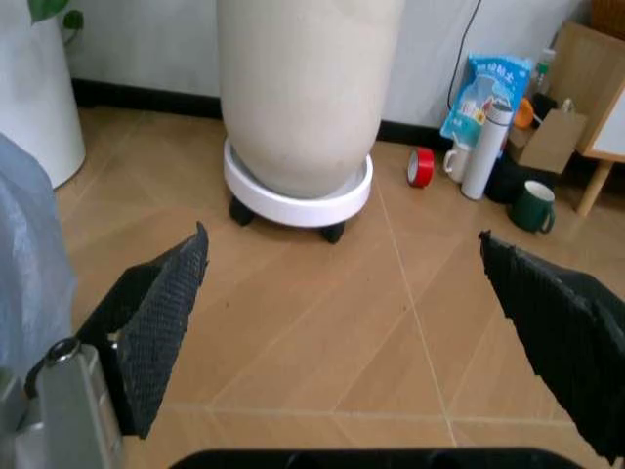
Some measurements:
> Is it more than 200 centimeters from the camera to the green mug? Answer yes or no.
no
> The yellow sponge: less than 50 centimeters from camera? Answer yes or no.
I don't see a yellow sponge.
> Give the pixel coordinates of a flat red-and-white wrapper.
No flat red-and-white wrapper in view, so I can't say.
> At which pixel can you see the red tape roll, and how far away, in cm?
(420, 167), 96.4 centimeters
